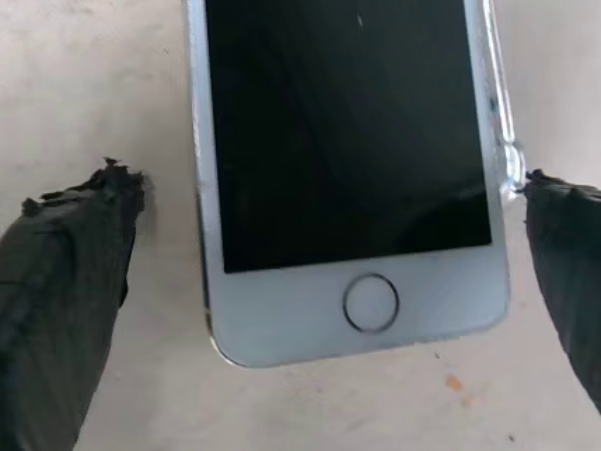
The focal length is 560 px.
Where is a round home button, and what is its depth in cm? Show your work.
Position in the image: (371, 297)
Edges: (371, 275), (371, 332)
Span in pixels = 332 − 275 = 57 px
True span ≈ 1.0 cm
Depth = focal length × true span / span in pixels = 560 × 1.0 / 57 = 9.8 cm
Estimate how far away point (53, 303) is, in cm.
6.6
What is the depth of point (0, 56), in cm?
10.2
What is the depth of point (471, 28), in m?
0.10
